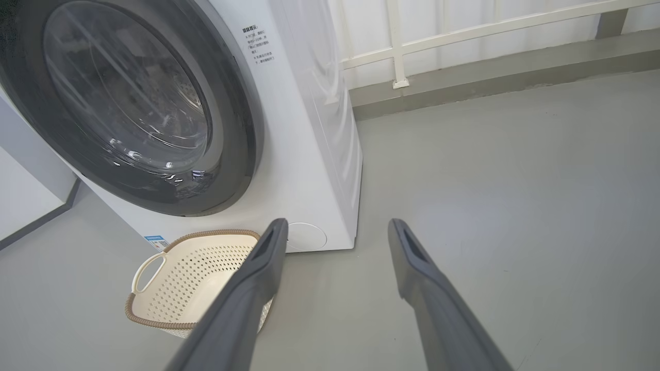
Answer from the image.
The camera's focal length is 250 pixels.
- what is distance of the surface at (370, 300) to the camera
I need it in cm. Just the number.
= 49.6
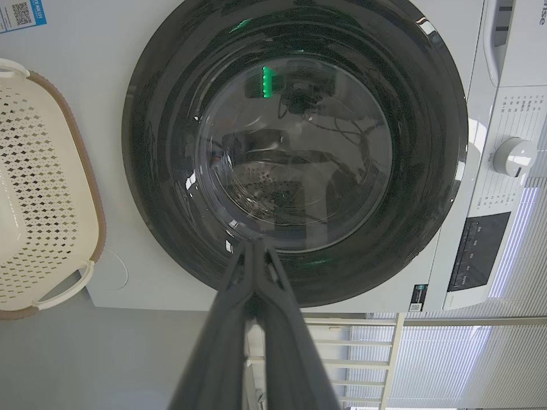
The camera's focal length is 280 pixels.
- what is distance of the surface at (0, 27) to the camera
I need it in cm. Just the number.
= 34.6
